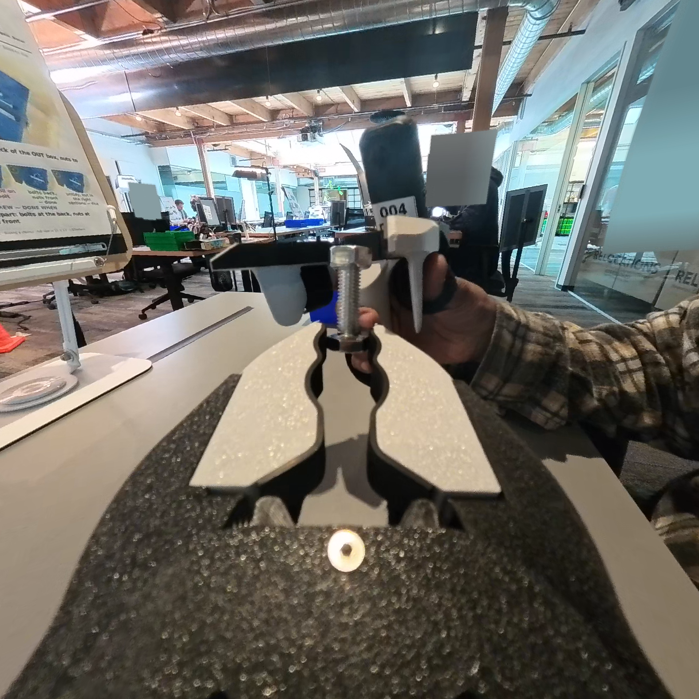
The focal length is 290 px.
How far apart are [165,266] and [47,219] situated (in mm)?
2323

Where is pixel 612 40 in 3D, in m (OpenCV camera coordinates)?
(2.719, -3.192, 3.027)

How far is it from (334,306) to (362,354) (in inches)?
15.11

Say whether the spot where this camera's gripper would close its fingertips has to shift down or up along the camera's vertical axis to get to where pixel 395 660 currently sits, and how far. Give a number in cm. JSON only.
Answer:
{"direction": "down", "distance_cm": 5.1}

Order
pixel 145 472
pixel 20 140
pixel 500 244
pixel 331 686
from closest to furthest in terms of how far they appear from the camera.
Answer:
pixel 331 686, pixel 145 472, pixel 20 140, pixel 500 244

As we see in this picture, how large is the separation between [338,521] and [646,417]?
1.008 ft

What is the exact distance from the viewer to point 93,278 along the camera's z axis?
159.30 inches

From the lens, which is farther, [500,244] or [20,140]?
[500,244]

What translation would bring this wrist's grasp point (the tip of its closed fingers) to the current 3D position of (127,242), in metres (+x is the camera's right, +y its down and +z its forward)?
(-0.331, -0.150, 0.295)

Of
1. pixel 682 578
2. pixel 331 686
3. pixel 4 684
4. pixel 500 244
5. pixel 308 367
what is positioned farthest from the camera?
pixel 500 244

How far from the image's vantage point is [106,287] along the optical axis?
12.627ft

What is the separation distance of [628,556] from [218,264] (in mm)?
325

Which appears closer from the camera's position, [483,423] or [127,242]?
[483,423]

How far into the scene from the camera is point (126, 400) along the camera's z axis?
370 mm

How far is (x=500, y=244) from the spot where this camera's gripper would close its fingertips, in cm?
181.6

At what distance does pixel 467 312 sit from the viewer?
0.744ft

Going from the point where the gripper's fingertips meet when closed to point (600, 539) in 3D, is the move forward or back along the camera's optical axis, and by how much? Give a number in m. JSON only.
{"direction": "forward", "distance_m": 0.060}

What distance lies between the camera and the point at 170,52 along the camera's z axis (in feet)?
11.29

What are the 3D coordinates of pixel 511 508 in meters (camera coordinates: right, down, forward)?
(0.033, 0.033, 0.060)

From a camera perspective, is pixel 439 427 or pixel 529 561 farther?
pixel 439 427

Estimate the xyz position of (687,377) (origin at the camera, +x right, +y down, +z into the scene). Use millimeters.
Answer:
(306, 26, 265)

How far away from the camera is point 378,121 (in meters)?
3.96

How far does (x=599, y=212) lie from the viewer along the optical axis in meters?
3.23

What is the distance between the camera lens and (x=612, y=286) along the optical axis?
10.287ft

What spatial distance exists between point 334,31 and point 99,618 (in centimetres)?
444.8

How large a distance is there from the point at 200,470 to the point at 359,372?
168mm

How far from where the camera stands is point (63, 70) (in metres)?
3.83
